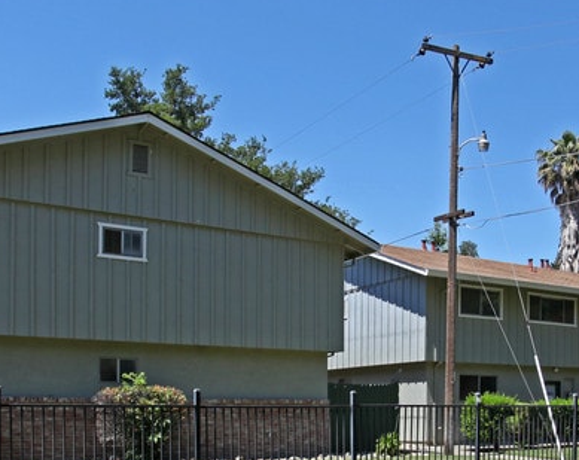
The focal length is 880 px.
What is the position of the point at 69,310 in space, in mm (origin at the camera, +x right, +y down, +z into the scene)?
(-4829, 1788, 19566)

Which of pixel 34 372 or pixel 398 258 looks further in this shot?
pixel 398 258

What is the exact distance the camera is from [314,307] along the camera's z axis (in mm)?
22683

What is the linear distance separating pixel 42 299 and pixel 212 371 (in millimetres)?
4542

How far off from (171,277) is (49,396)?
3.84 m

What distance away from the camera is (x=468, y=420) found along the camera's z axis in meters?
20.1

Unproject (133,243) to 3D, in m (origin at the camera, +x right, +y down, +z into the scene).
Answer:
(-3.60, 0.33, 20.64)

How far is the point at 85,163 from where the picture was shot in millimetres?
20286

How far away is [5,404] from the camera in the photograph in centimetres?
949

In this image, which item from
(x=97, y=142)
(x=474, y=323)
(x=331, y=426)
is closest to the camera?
(x=331, y=426)

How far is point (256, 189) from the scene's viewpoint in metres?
22.3

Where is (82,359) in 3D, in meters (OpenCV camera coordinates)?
(-4.69, 2.96, 20.11)

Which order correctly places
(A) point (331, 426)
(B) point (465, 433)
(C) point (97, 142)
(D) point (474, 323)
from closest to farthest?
(A) point (331, 426)
(B) point (465, 433)
(C) point (97, 142)
(D) point (474, 323)

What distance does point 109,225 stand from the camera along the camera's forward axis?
20.4 meters

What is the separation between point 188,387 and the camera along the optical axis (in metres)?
21.1

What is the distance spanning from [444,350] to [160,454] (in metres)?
16.4

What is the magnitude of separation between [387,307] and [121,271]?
37.1 feet

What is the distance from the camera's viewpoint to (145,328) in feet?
66.6

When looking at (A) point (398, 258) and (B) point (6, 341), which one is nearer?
(B) point (6, 341)

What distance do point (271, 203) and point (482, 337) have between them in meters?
9.39

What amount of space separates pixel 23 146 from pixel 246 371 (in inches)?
295

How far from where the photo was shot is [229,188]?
22.0m

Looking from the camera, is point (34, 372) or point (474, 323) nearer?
point (34, 372)
